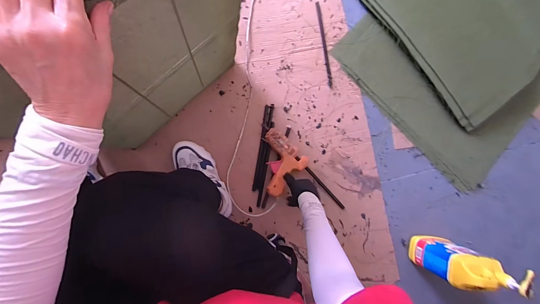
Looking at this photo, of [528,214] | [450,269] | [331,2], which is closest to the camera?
[450,269]

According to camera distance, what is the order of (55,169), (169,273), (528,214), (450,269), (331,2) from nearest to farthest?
(55,169) → (169,273) → (450,269) → (331,2) → (528,214)

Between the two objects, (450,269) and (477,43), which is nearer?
(450,269)

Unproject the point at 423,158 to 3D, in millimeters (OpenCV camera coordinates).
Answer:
(531, 24, 915)

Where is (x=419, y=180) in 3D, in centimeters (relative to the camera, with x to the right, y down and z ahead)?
(52.6, 9.8, 92.7)

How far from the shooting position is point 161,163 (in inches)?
31.35

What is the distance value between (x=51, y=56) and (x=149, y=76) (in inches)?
10.17

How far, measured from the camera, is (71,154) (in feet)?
0.79

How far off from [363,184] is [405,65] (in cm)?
41.8

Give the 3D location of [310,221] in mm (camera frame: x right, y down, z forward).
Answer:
(92, 158, 596)

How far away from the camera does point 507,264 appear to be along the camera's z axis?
3.344ft

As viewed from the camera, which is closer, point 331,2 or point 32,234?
point 32,234

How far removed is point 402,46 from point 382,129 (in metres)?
0.28

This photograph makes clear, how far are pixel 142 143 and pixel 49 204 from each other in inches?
21.62

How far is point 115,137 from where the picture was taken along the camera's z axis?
1.723 ft

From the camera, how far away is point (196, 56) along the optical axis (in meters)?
0.54

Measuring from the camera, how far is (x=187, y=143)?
2.449 ft

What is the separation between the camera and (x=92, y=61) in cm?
22.3

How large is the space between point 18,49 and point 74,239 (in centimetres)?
25.0

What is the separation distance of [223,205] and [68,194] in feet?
1.55

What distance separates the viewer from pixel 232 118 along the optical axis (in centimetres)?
81.1

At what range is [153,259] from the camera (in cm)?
43.1

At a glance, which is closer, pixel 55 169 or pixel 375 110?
pixel 55 169
